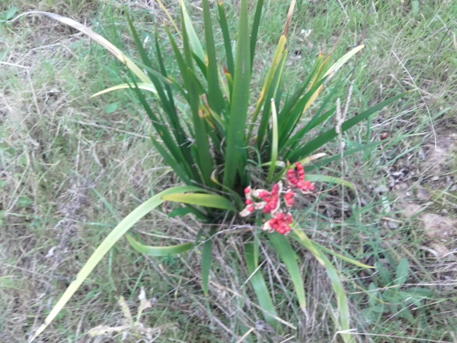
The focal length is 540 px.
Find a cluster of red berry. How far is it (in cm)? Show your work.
Location: (274, 200)
Edges: (242, 216), (304, 174)
Span in the image = √((304 − 242)² + (216 − 174)²) = 75 px
True span ≈ 14.1 cm
Depth = focal length × true span ÷ span in the image = 540 × 14.1 ÷ 75 = 101.5 cm
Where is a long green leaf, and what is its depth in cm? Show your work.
Location: (195, 107)
Edges: (181, 1), (207, 184)
Span in the image = √((207 − 181)² + (184 − 1)²) = 185 px
True span ≈ 33.2 cm
Depth = focal length × true span ÷ span in the image = 540 × 33.2 ÷ 185 = 96.9 cm
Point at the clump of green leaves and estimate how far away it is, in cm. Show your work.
Location: (393, 294)
Edges: (365, 318), (410, 274)
Span in the image = √((410 − 365)² + (318 − 274)²) = 63 px
True span ≈ 13.3 cm
Depth = focal length × true span ÷ span in the image = 540 × 13.3 ÷ 63 = 114.0 cm
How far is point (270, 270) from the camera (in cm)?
114.8
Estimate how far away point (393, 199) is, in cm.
123.6
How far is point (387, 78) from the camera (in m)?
1.426
